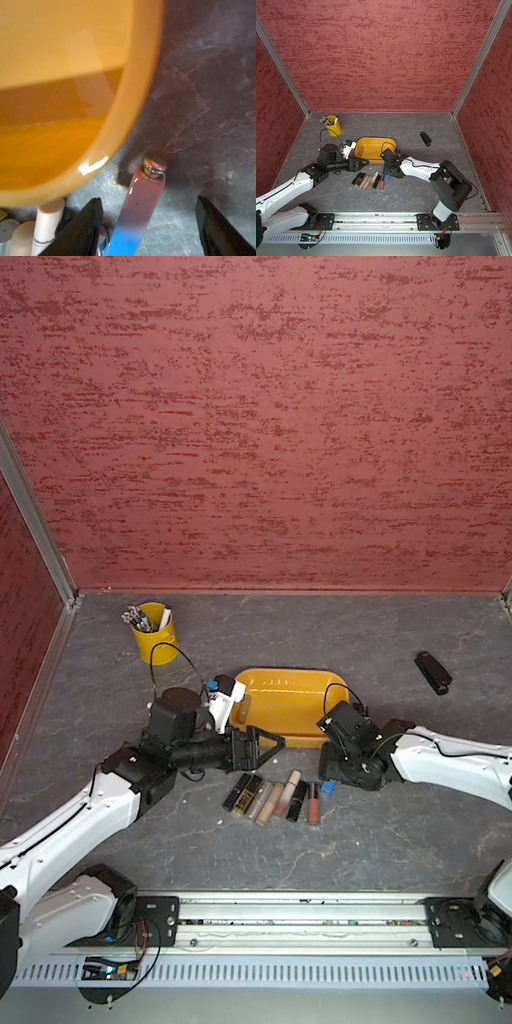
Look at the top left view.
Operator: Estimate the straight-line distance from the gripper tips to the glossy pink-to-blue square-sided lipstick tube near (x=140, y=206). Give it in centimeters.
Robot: 0.8
